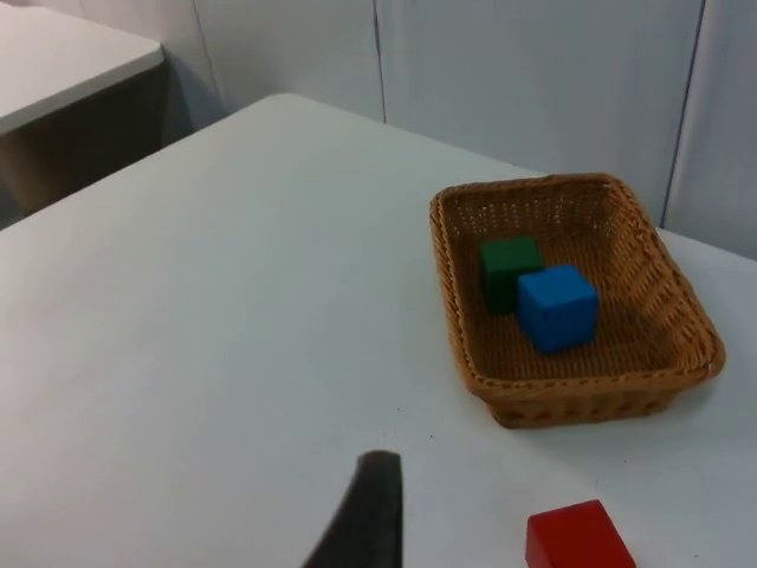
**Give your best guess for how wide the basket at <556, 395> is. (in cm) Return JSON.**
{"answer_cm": 19.8}

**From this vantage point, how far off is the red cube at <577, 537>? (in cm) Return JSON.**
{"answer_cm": 44.4}

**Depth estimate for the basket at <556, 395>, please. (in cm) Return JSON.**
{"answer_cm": 51.6}

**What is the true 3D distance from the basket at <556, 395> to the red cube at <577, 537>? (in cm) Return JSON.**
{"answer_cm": 10.6}

